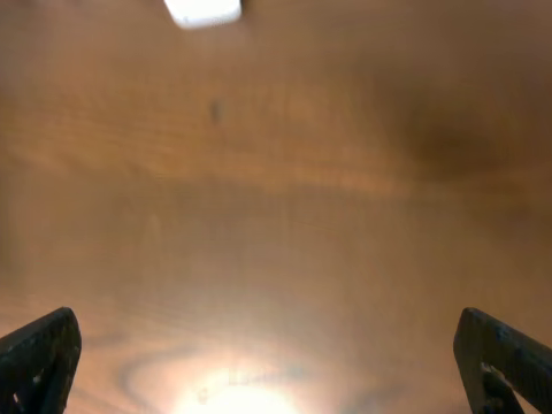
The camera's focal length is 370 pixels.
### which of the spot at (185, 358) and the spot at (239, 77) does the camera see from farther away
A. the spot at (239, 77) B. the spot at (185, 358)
A

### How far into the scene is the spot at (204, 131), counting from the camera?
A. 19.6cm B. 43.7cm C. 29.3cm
B

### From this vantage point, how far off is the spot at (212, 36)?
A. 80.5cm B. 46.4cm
B

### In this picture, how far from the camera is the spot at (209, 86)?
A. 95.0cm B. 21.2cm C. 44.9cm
C

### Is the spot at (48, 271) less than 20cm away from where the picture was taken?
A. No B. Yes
A

